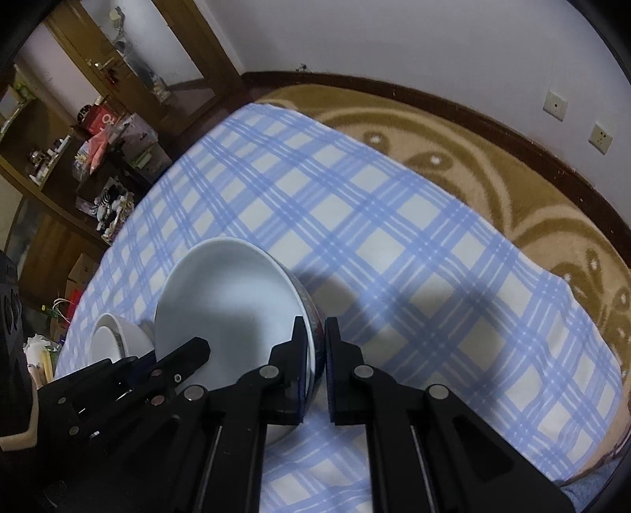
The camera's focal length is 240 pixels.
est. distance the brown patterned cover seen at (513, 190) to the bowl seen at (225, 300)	28.1 centimetres
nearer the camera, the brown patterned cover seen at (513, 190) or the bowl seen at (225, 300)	the bowl
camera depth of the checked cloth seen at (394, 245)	18.3 centimetres
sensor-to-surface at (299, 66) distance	114.2 centimetres
